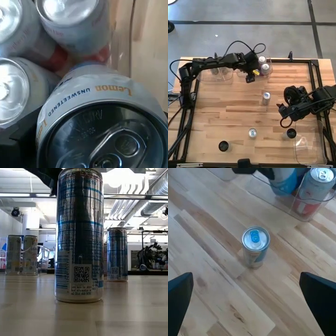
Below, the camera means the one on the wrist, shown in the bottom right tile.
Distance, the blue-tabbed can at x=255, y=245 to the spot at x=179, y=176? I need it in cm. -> 43.5 centimeters.
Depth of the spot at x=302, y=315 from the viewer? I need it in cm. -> 36.9 centimeters.
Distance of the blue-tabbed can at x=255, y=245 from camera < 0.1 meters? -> No.
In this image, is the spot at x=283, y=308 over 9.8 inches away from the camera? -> Yes.
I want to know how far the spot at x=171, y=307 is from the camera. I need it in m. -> 0.072 meters.
